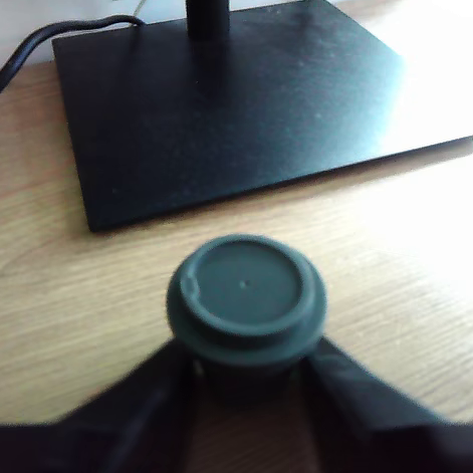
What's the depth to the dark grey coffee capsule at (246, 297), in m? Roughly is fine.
It's about 0.09 m away.
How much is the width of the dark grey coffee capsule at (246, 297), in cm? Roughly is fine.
My estimate is 3 cm.
